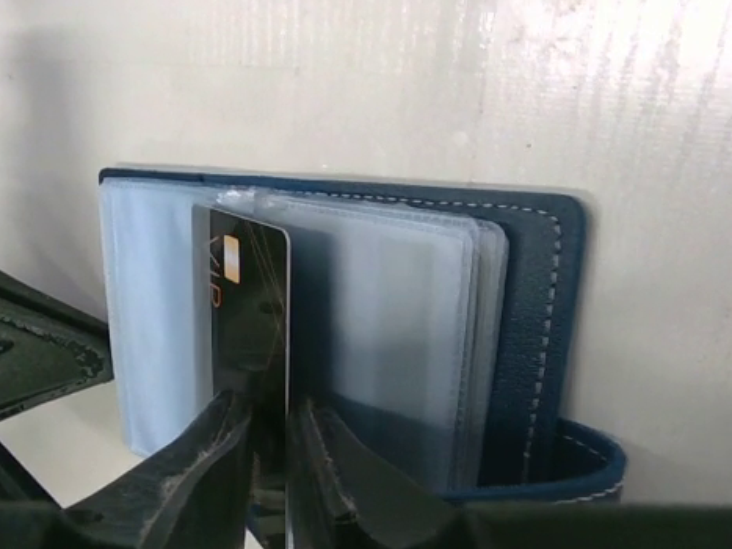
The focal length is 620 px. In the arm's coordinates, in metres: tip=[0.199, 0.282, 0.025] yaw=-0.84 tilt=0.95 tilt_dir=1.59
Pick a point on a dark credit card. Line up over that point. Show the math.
Dark credit card: at (248, 253)
Spot straight below the gripper: (275, 409)
Offset right in the picture ≈ -0.012 m
Offset up in the picture ≈ 0.036 m
Picture right, in the arm's axes = (cos(yaw), sin(yaw)) = (cos(-0.84), sin(-0.84)) = (0.667, -0.745)
Picture up, in the arm's axes = (-sin(yaw), cos(yaw)) = (0.745, 0.667)
Move = offset right * picture right + offset up * picture up = -0.012 * (0.667, -0.745) + 0.036 * (0.745, 0.667) = (0.019, 0.033) m
New position = tip + move = (0.199, 0.282) + (0.019, 0.033) = (0.218, 0.315) m
Length of the move = sqrt(0.019^2 + 0.033^2) = 0.038 m
Lined up before the move (within 0.02 m)? 0.038 >= 0.02, so no
